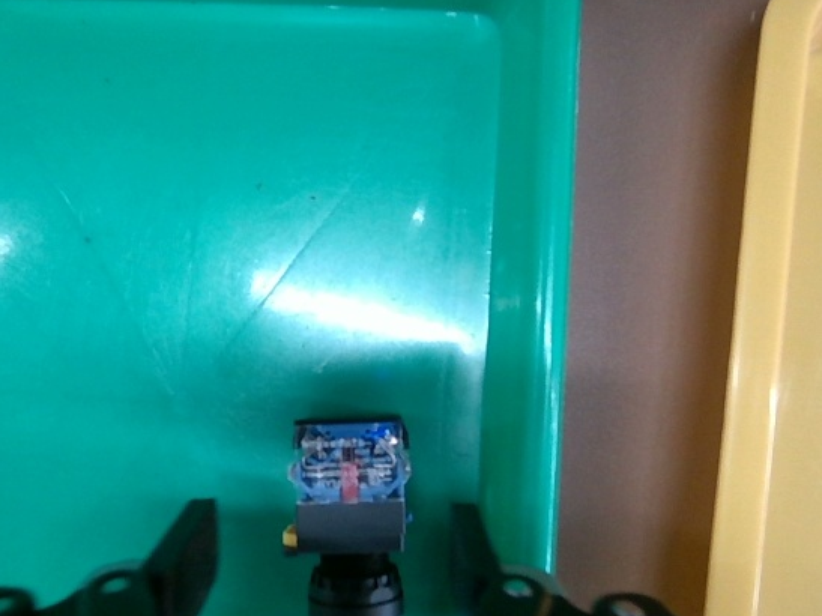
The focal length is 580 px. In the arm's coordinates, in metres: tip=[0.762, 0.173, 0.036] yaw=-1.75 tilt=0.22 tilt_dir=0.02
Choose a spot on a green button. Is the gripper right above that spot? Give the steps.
Green button: at (349, 535)
Spot straight below the gripper: (340, 522)
Gap right in the picture ≈ 0.003 m
Gap up in the picture ≈ -0.004 m
Picture right, in the arm's axes = (cos(yaw), sin(yaw)) = (cos(-1.75), sin(-1.75)) = (-0.178, -0.984)
Picture up, in the arm's axes = (-sin(yaw), cos(yaw)) = (0.984, -0.178)
Move = gap right × picture right + gap up × picture up = 0.003 × (-0.178, -0.984) + (-0.004) × (0.984, -0.178) = (-0.004, -0.002) m
Target = tip + move = (0.762, 0.173) + (-0.004, -0.002) = (0.758, 0.171) m
Length of the move = √((-0.004)² + (-0.002)²) = 0.004 m
Lined up (within 0.02 m)? 0.004 < 0.02, so yes
